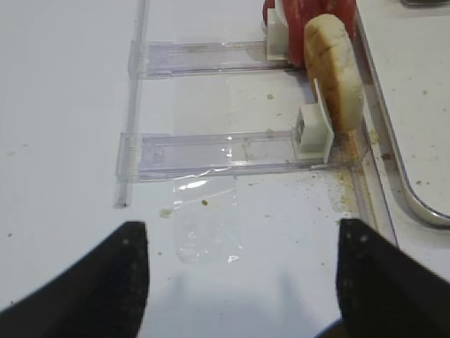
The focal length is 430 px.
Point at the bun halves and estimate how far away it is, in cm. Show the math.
Pixel: (336, 82)
Edges: (318, 16), (349, 132)
Apparent size = sqrt((349 - 318)^2 + (132 - 16)^2) = 120 px
Physical size: about 7.9 cm
Distance from the camera = focal length * physical size / apparent size = 430 * 7.9 / 120 = 28.3 cm
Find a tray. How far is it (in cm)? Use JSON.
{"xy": [416, 207], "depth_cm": 29.2}
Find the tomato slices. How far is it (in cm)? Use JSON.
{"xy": [306, 3], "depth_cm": 33.8}
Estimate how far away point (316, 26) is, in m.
0.289
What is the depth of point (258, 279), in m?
0.275
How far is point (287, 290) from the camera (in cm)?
27.2
